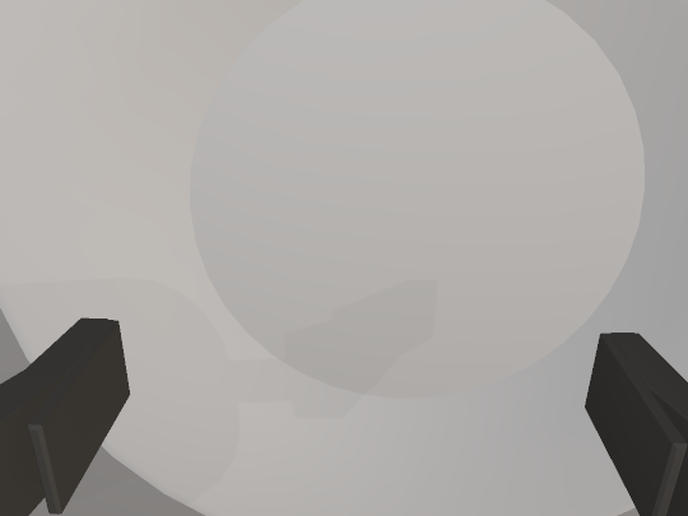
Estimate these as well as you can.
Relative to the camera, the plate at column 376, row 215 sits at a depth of 159 millimeters.
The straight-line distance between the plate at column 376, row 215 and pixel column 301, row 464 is 78 millimeters.
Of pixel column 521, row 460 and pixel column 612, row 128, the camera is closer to pixel column 612, row 128.
